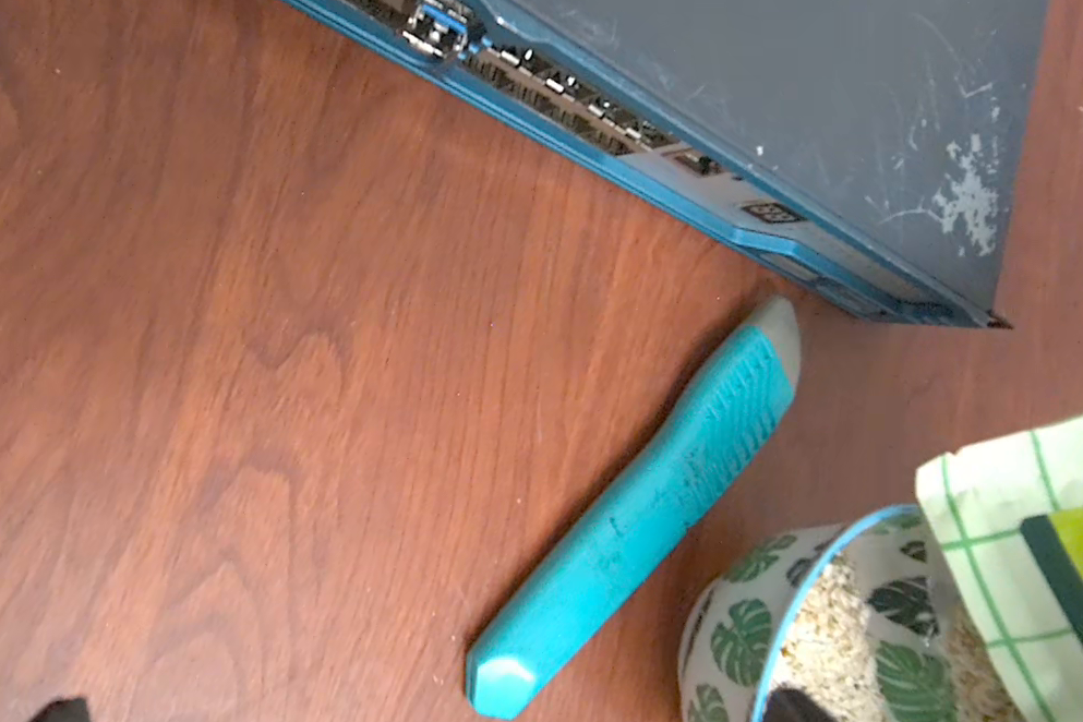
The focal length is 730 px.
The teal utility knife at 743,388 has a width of three centimetres.
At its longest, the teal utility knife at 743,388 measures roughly fifteen centimetres.
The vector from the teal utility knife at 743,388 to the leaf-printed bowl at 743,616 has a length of six centimetres.
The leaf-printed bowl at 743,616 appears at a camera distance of twenty-one centimetres.
